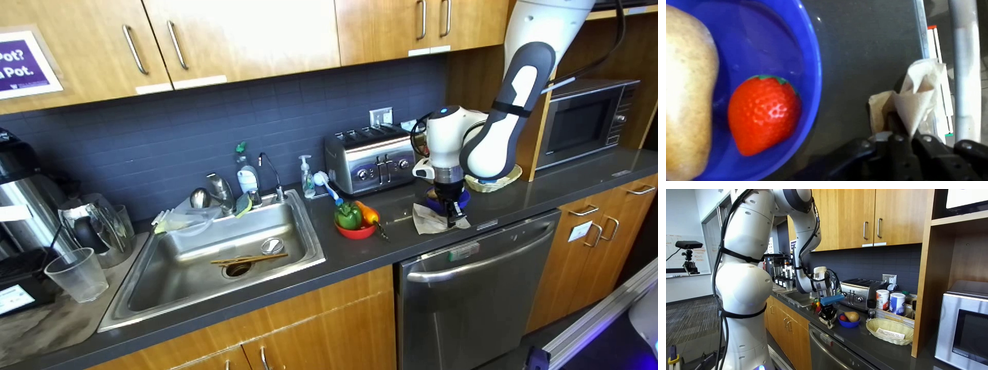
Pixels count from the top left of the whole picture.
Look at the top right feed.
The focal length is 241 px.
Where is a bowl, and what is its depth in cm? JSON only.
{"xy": [797, 28], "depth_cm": 15.0}
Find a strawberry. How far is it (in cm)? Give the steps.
Location: (763, 115)
Edge pixels: (730, 128), (796, 94)
Size in the image = sqrt((796 - 730)**2 + (128 - 94)**2) = 74 px
Actual size ~ 4.2 cm
Depth = focal length * actual size / size in the image = 241 * 4.2 / 74 = 13.7 cm
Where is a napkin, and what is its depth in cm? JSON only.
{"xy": [920, 92], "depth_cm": 13.7}
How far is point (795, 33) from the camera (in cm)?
15.5
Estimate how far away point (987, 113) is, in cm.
104.3
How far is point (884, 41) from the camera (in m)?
0.164
